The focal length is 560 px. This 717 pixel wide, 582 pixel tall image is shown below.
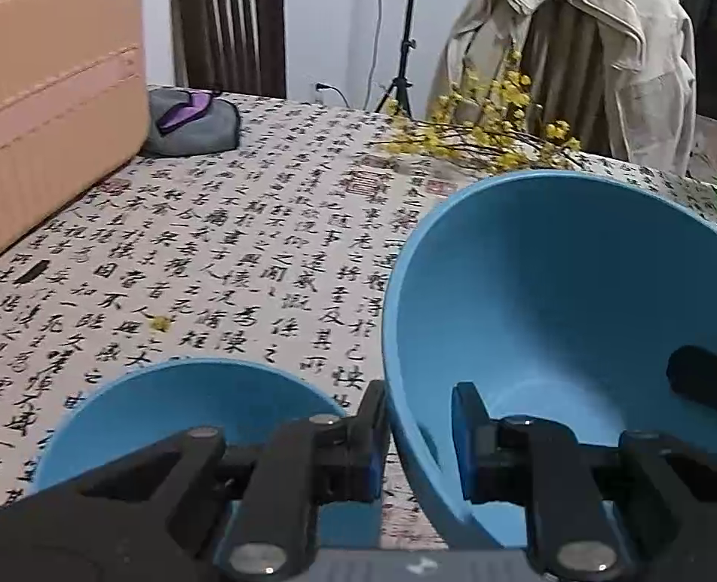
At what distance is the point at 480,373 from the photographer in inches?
7.89

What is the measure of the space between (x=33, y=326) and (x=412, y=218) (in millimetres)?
383

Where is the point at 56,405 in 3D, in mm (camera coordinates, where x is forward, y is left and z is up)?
(355, 216, -83)

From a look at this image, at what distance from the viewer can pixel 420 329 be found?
173mm

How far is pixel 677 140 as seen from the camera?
1219 millimetres

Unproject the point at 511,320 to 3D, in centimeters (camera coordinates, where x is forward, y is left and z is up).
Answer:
(20.8, -5.7, -1.2)

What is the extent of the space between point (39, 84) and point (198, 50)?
1.817ft

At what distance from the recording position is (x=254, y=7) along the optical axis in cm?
113.4

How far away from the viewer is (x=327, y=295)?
0.47 m

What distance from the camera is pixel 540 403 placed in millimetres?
207

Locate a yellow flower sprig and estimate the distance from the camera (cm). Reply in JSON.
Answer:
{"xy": [483, 131], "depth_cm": 66.0}

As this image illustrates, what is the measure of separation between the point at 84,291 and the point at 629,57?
125.3 centimetres

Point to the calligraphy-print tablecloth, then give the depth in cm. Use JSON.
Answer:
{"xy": [219, 252], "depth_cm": 51.2}

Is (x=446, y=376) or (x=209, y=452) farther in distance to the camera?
(x=446, y=376)

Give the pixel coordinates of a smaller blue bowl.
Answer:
(182, 418)

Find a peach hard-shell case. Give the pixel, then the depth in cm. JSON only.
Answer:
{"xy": [8, 101], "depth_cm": 41.5}

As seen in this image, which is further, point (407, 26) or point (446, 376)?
point (407, 26)

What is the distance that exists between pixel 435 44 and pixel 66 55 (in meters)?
1.59

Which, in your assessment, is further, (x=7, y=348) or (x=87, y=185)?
(x=87, y=185)

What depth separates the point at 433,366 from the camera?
0.589 ft

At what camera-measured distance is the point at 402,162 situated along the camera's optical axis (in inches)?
27.28
